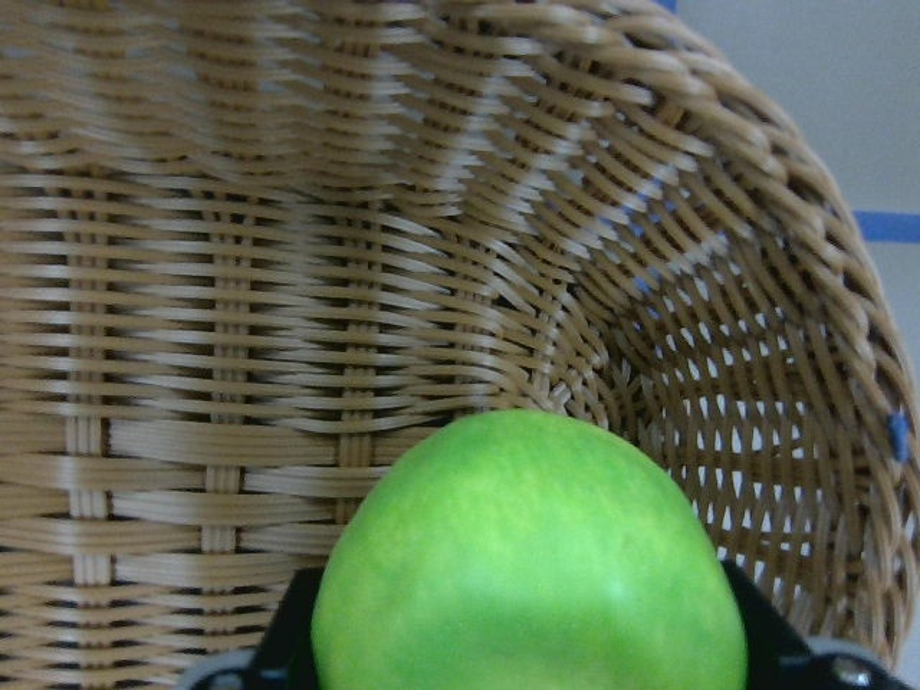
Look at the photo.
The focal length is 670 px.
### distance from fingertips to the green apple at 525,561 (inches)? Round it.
About 2 inches.

